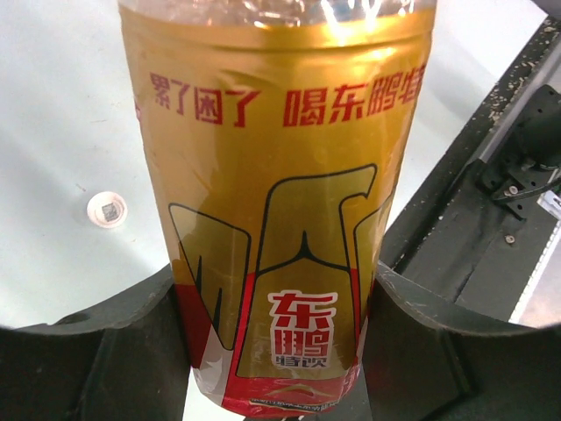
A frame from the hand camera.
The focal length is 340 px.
Input: Seen from the reverse side of a transparent slide of this photo, which side of the white cap seen at (x=108, y=210) is the bottle seen at (x=275, y=104) on: right or left?
Output: Left
Input: For an arm entering from the left edge of the camera's view, which of the bottle seen at (x=275, y=104) or the white cap seen at (x=108, y=210) is first in line?
Output: The white cap
Input: Once the picture is rotated 180 degrees, which would have the smaller top-origin y pixel value, the white cap seen at (x=108, y=210) or the bottle seen at (x=275, y=104)?
Output: The white cap
